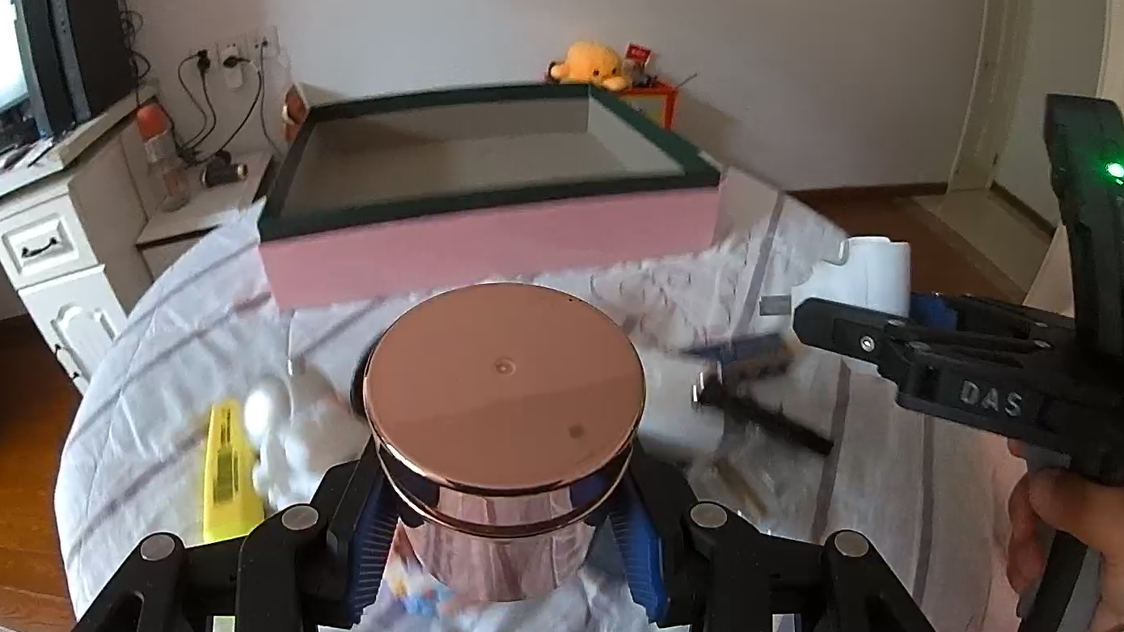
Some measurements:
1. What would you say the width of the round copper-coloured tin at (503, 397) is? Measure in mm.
47 mm
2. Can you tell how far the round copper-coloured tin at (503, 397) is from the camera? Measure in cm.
I'd estimate 8.4 cm.
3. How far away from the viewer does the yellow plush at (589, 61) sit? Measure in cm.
About 115.2 cm from the camera.
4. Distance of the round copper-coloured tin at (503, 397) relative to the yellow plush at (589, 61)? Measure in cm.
Best guess: 124.7 cm.
